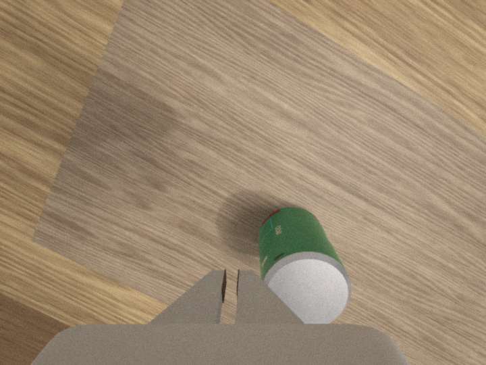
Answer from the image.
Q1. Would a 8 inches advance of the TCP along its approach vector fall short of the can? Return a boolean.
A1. False

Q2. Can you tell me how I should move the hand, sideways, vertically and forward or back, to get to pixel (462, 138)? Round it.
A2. Right by 9 inches / up by 1 inch / forward by 8 inches.

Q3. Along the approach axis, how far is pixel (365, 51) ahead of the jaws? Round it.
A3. 8 inches.

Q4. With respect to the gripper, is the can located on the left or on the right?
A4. Right.

